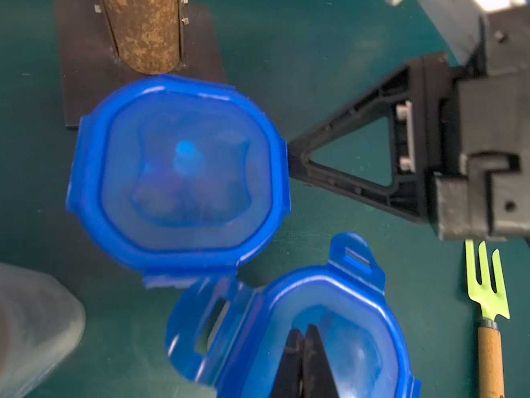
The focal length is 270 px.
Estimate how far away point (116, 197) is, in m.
0.099
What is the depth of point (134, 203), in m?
0.101
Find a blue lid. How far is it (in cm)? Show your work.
Pixel: (178, 189)
Endpoints: (108, 97), (251, 257)
Span in the image = √((251 - 108)² + (257 - 97)²) = 215 px
Real span ≈ 8.1 cm
Depth = focal length · real span / span in the image = 270 · 8.1 / 215 = 10.2 cm
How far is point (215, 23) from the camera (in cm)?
30.9
